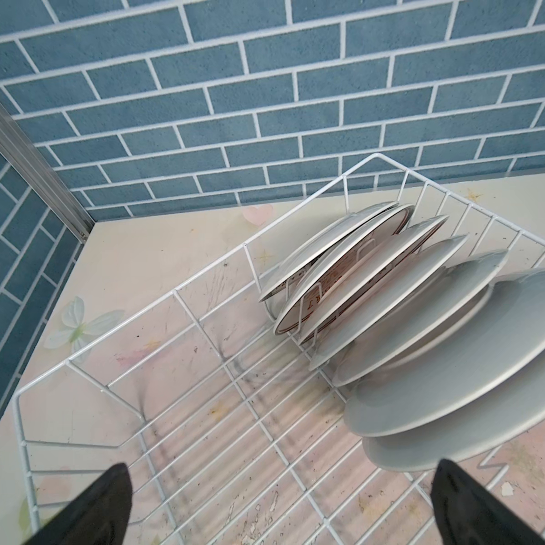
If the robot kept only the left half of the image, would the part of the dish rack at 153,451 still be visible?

Yes.

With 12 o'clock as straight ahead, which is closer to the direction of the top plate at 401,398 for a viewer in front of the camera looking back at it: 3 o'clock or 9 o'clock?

9 o'clock.

